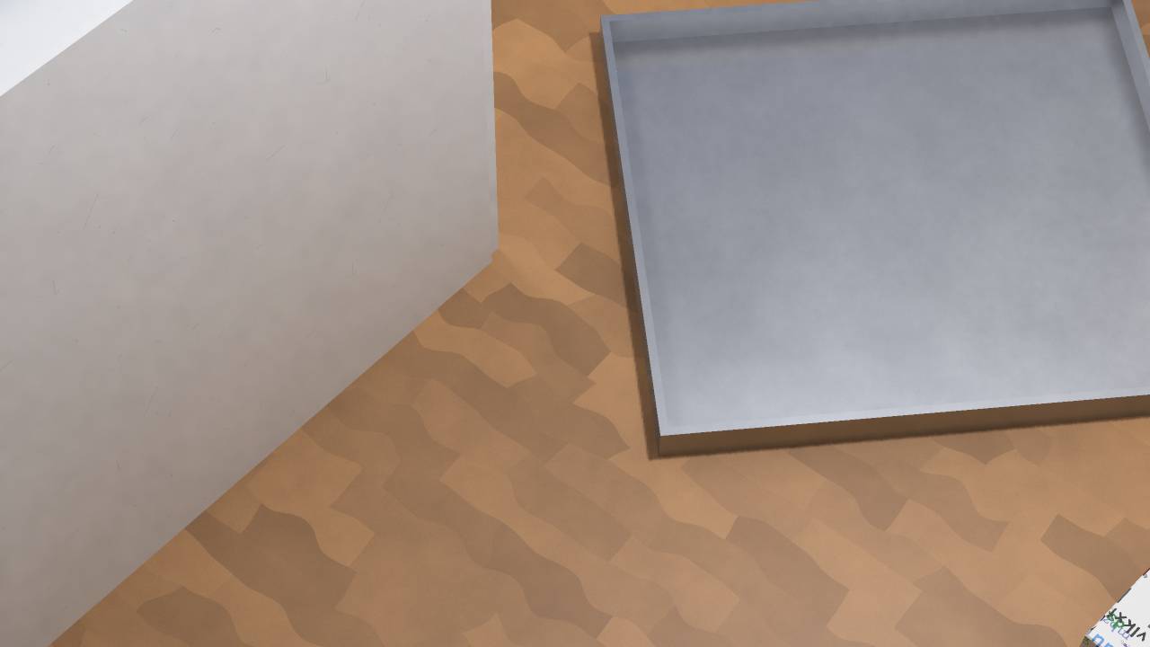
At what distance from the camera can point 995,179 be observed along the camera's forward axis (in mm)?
1143

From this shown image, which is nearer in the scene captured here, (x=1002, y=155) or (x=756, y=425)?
(x=756, y=425)

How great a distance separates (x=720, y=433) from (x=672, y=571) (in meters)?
0.073

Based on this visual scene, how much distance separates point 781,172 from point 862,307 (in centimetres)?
9.5

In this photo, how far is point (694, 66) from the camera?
46.52 inches

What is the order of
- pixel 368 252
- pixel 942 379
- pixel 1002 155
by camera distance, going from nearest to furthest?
pixel 368 252 < pixel 942 379 < pixel 1002 155

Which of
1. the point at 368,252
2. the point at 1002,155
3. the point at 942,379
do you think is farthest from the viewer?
the point at 1002,155

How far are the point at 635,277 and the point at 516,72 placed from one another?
0.159 m

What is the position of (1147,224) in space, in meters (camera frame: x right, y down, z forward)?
(0.307, -0.053, 1.128)

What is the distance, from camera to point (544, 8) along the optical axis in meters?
1.207

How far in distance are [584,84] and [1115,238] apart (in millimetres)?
301

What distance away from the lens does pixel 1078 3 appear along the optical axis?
1.204 m

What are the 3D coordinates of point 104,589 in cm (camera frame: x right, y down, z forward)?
(-22.4, 12.6, 100.2)

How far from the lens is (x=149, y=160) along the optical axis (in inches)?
32.09

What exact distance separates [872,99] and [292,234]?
0.384 m

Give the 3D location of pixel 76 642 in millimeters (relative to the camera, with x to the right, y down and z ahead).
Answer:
(-235, 151, 995)

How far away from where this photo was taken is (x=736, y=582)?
1016mm

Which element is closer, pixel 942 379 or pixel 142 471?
pixel 142 471

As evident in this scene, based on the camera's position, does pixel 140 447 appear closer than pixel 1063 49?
Yes

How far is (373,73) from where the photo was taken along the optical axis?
90.4cm

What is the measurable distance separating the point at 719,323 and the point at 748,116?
0.449 feet

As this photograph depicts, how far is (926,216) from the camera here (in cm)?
112.9

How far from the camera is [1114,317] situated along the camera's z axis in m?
1.096
